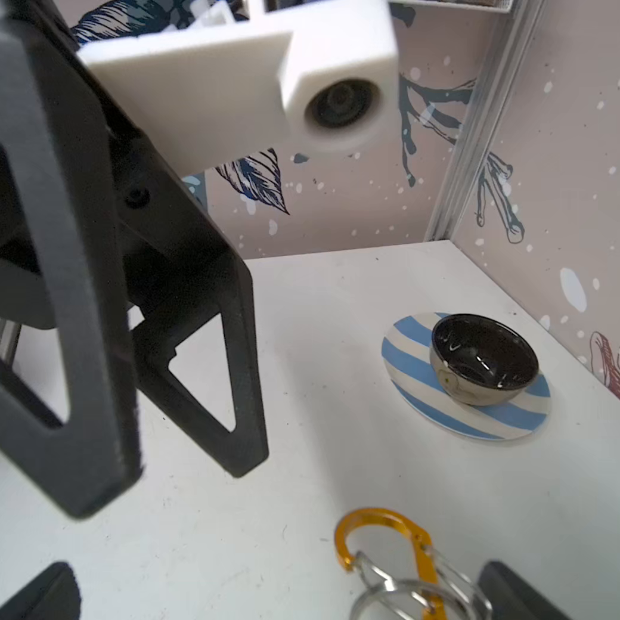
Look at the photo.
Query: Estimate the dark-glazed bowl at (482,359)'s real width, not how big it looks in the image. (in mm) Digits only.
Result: 118
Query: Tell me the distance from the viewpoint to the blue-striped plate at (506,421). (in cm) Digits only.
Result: 45.0
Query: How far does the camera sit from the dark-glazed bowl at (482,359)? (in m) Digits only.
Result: 0.473
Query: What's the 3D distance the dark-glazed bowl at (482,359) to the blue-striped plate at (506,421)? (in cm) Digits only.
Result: 7.0
